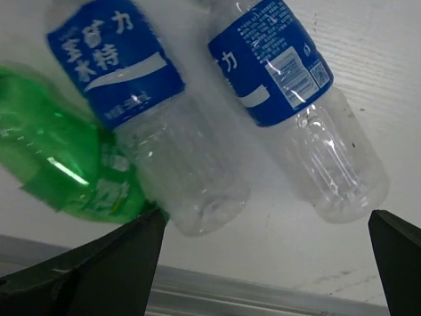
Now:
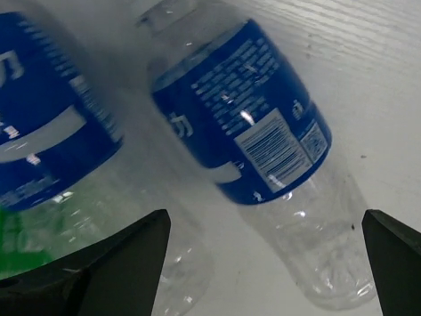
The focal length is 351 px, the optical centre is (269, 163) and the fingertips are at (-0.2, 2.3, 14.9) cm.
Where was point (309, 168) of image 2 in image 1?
[317, 91]
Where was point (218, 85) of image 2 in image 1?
[254, 29]
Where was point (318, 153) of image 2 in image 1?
[323, 81]
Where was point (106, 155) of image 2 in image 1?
[178, 89]
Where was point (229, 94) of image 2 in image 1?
[261, 35]
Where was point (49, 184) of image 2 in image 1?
[144, 100]
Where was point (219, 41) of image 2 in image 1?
[254, 3]
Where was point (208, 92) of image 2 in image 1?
[248, 33]
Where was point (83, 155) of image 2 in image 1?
[164, 84]
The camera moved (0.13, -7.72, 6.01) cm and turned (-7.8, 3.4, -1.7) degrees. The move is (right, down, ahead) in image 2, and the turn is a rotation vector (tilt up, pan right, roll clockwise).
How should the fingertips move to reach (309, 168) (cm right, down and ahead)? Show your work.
In image 1: (317, 91)
Lens distortion: small
Corrected for the turn = (317, 91) rotated by (7.8, -3.4, 1.7) degrees = (300, 41)
Disparity in y = 41 − 168 = -127 px
Pixels from centre = 41 − 163 = -122 px
Depth = (focal length × move down − pixels from centre × move ahead) / disparity = (351 × (-7.72) − (-122) × 6.01) / (-127) = (-2709.72 − (-733.22)) / (-127) = -1976.5 / (-127) = 15.6 cm
Right of the camera = (x − centre x) × depth / focal length = (309 − 269) × 15.6 / 351 = 1.8 cm
Down from the camera = (y − centre y) × depth / focal length = (168 − 163) × 15.6 / 351 = 0.2 cm
Offset = (right, down, depth) − fingertips = (1.8, 0.2, 15.6) − (-0.2, 2.3, 14.9) = (2.0, -2.1, 0.7) cm
If I closed now, would that point be between the fingertips? no
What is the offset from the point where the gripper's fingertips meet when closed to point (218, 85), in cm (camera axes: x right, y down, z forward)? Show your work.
In image 1: (254, 29)
Lens distortion: small
Corrected for the turn = (254, 29) rotated by (7.8, -3.4, 1.7) degrees = (236, -31)
Disparity in y = -31 − 85 = -116 px
Pixels from centre = -31 − 163 = -194 px
Depth = (focal length × move down − pixels from centre × move ahead) / disparity = (351 × (-7.72) − (-194) × 6.01) / (-116) = (-2709.72 − (-1165.94)) / (-116) = -1543.78 / (-116) = 13.3 cm
Right of the camera = (x − centre x) × depth / focal length = (218 − 269) × 13.3 / 351 = -1.9 cm
Down from the camera = (y − centre y) × depth / focal length = (85 − 163) × 13.3 / 351 = -3.0 cm
Offset = (right, down, depth) − fingertips = (-1.9, -3.0, 13.3) − (-0.2, 2.3, 14.9) = (-1.7, -5.3, -1.6) cm
If I closed now, would that point be between the fingertips? no
